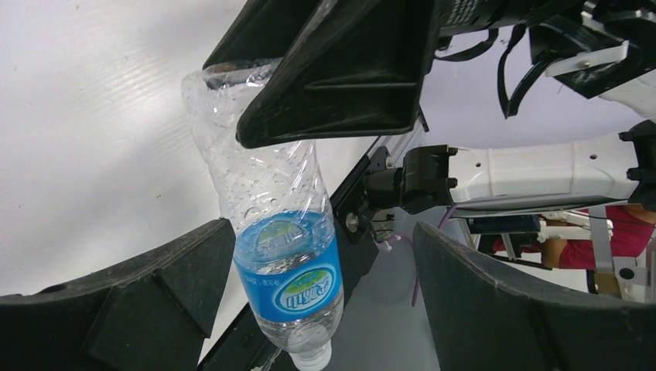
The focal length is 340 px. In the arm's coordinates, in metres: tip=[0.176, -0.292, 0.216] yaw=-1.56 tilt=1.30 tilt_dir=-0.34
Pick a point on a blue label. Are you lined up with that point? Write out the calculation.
Blue label: pixel (290, 294)
Going straight down, the gripper lands at: (299, 228)
Error right in the image ≈ 0.004 m
Error up in the image ≈ -0.031 m
Image right, in the arm's axes = (cos(yaw), sin(yaw)) = (cos(-1.56), sin(-1.56)) = (0.011, -1.000)
Image up, in the arm's axes = (-sin(yaw), cos(yaw)) = (1.000, 0.011)
Move = error right · image right + error up · image up = 0.004 · (0.011, -1.000) + (-0.031) · (1.000, 0.011) = (-0.031, -0.004) m
New position = tip + move = (0.176, -0.292) + (-0.031, -0.004) = (0.145, -0.296) m
Length of the move = √((-0.031)² + (-0.004)²) = 0.031 m
Lined up (within 0.02 m)? 0.031 ≥ 0.02, so no
